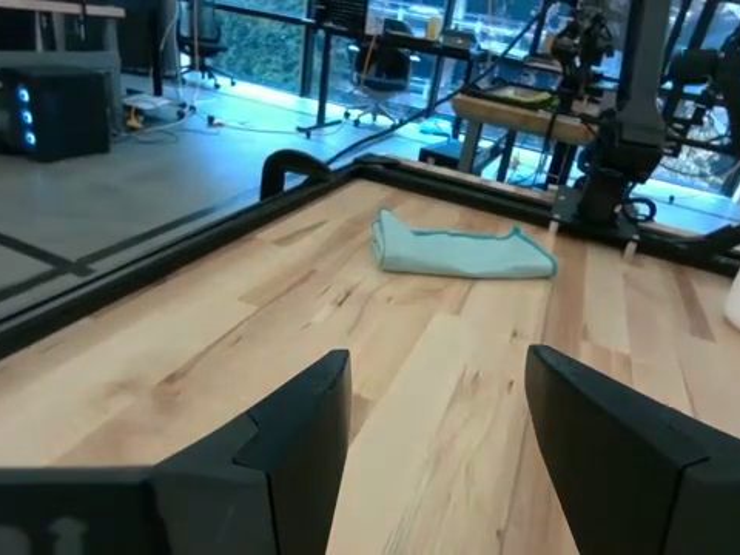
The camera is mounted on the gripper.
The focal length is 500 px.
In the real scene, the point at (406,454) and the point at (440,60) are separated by three hundred ninety-eight centimetres, point to point.
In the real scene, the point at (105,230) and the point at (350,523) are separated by two hundred thirty-three centimetres, point to point.
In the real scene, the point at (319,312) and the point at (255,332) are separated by six centimetres, point to point.
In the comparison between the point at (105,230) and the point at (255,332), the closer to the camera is the point at (255,332).
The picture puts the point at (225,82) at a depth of five hundred five centimetres.
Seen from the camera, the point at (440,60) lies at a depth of three hundred eighty-three centimetres.
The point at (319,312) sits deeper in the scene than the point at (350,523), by eighteen centimetres.
